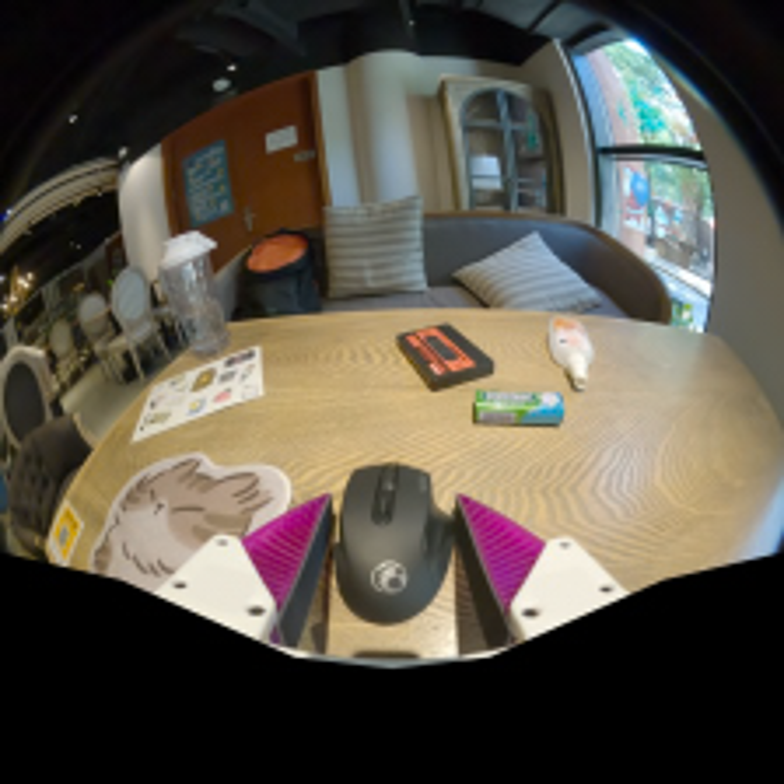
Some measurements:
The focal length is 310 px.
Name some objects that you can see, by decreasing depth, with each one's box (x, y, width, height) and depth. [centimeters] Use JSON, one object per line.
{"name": "striped pillow", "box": [326, 196, 101, 102], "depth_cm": 117.2}
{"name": "black bag", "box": [231, 231, 91, 91], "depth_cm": 112.6}
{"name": "striped pillow", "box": [452, 231, 150, 81], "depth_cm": 101.1}
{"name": "gray sofa", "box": [217, 214, 455, 112], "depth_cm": 89.1}
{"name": "white sticker sheet", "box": [133, 346, 129, 95], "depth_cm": 39.5}
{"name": "clear plastic cup", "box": [161, 231, 67, 126], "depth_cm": 37.5}
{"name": "white glue bottle", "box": [550, 315, 45, 77], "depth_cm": 34.3}
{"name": "green and blue box", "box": [472, 392, 92, 35], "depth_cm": 27.1}
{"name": "cat-shaped mouse pad", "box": [91, 452, 199, 140], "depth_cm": 21.5}

